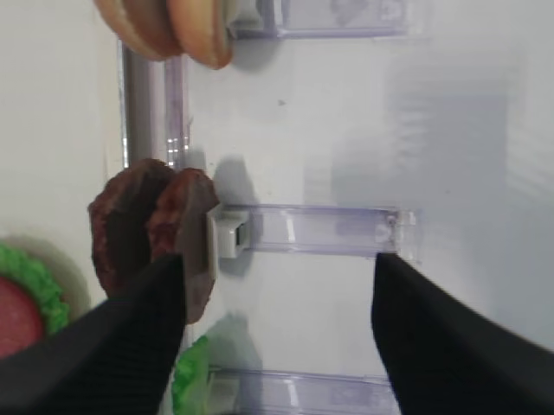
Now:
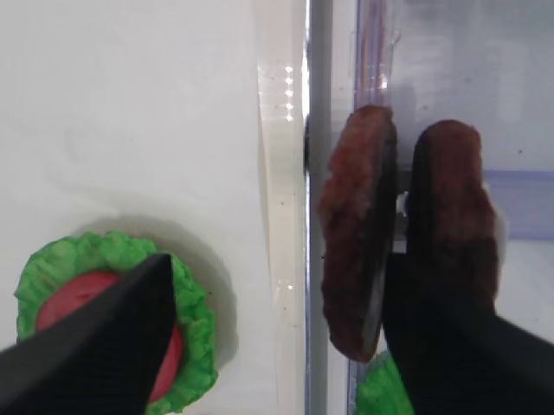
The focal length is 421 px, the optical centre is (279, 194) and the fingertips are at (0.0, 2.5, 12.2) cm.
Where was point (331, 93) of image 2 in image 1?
[154, 153]
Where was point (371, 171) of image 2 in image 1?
[122, 190]
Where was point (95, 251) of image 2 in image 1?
out of view
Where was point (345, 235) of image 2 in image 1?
[97, 222]
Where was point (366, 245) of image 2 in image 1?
[110, 229]
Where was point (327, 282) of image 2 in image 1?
[93, 252]
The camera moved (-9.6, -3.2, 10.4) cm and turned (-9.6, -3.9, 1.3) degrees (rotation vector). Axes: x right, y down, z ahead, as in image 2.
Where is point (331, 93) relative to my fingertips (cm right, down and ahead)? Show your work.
In image 1: (154, 153)
Lens distortion: small
With the camera's turn undone = (154, 153) rotated by (9.6, 3.9, -1.3) degrees = (180, 84)
Parallax in x = 180 - 331 = -151 px
Pixels from centre = 180 - 279 = -99 px
Depth = (focal length · move right - pixels from centre · move ahead) / parallax = (421 · (-9.6) - (-99) · 10.4) / (-151) = (-4041.6 - (-1029.6)) / (-151) = -3012 / (-151) = 19.9 cm
Right of the camera = (x - centre x) · depth / focal length = (331 - 279) · 19.9 / 421 = 2.5 cm
Down from the camera = (y - centre y) · depth / focal length = (93 - 194) · 19.9 / 421 = -4.8 cm
From the fingertips = (right, down, depth) - fingertips = (2.5, -4.8, 19.9) - (0.0, 2.5, 12.2) = (2.5, -7.3, 7.7) cm
Would closing now pinch that exact spot? no
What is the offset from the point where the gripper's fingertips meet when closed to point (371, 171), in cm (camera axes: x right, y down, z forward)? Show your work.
In image 1: (122, 190)
Lens distortion: small
With the camera's turn undone = (122, 190) rotated by (9.6, 3.9, -1.3) degrees = (151, 123)
Parallax in x = 151 - 371 = -220 px
Pixels from centre = 151 - 279 = -128 px
Depth = (focal length · move right - pixels from centre · move ahead) / parallax = (421 · (-9.6) - (-128) · 10.4) / (-220) = (-4041.6 - (-1331.2)) / (-220) = -2710.4 / (-220) = 12.3 cm
Right of the camera = (x - centre x) · depth / focal length = (371 - 279) · 12.3 / 421 = 2.7 cm
Down from the camera = (y - centre y) · depth / focal length = (171 - 194) · 12.3 / 421 = -0.7 cm
From the fingertips = (right, down, depth) - fingertips = (2.7, -0.7, 12.3) - (0.0, 2.5, 12.2) = (2.7, -3.2, 0.1) cm
Would closing now pinch that exact spot? no
